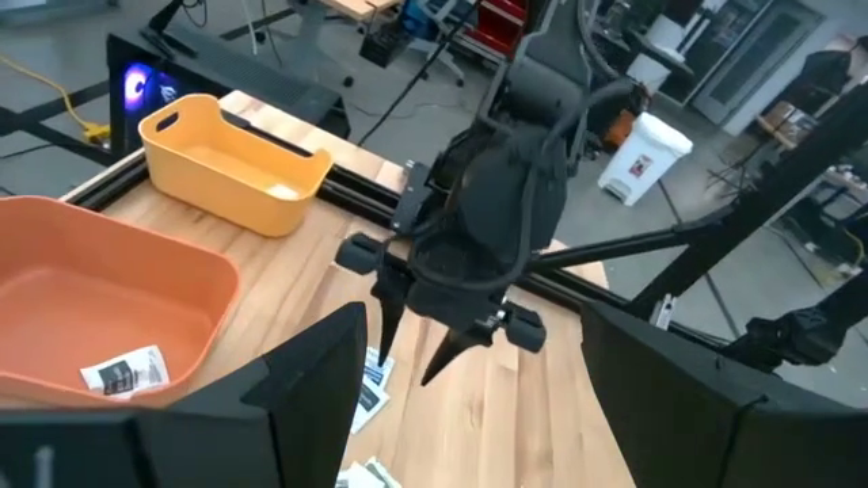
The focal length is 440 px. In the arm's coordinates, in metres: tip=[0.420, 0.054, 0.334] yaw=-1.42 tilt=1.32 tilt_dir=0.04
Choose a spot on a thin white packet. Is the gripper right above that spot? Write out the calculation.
Thin white packet: at (133, 372)
Spot straight below the gripper: below the image
Error right in the image ≈ -0.159 m
Error up in the image ≈ 0.162 m
Image right, in the arm's axes = (cos(yaw), sin(yaw)) = (cos(-1.42), sin(-1.42)) = (0.150, -0.989)
Image up, in the arm's axes = (-sin(yaw), cos(yaw)) = (0.989, 0.150)
Move = error right × image right + error up × image up = -0.159 × (0.150, -0.989) + 0.162 × (0.989, 0.150) = (0.136, 0.182) m
New position = tip + move = (0.420, 0.054) + (0.136, 0.182) = (0.556, 0.236) m
Length of the move = √(0.136² + 0.182²) = 0.227 m
Lined up (within 0.02 m)? 0.227 ≥ 0.02, so no
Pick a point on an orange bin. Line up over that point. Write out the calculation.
Orange bin: at (113, 290)
Spot straight below the gripper: below the image
Error right in the image ≈ -0.215 m
Error up in the image ≈ 0.234 m
Image right, in the arm's axes = (cos(yaw), sin(yaw)) = (cos(-1.42), sin(-1.42)) = (0.150, -0.989)
Image up, in the arm's axes = (-sin(yaw), cos(yaw)) = (0.989, 0.150)
Move = error right × image right + error up × image up = -0.215 × (0.150, -0.989) + 0.234 × (0.989, 0.150) = (0.199, 0.248) m
New position = tip + move = (0.420, 0.054) + (0.199, 0.248) = (0.619, 0.302) m
Length of the move = √(0.199² + 0.248²) = 0.318 m
Lined up already (within 0.02 m)? 0.318 ≥ 0.02, so no
